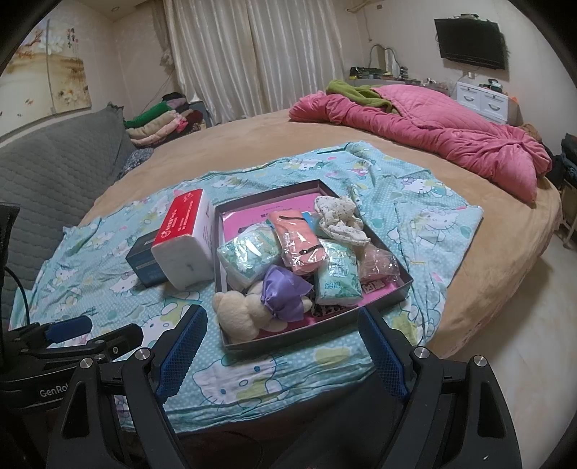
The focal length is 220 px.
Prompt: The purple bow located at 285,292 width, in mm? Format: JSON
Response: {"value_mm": 42}

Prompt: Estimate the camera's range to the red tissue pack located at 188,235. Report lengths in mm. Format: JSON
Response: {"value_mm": 278}

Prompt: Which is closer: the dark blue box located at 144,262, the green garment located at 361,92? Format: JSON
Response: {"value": "dark blue box"}

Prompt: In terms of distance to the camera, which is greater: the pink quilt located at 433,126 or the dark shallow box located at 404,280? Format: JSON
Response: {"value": "pink quilt"}

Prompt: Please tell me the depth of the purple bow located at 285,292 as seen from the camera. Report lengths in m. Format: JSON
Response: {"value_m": 0.214}

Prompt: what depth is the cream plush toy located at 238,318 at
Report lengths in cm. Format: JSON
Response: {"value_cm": 21.3}

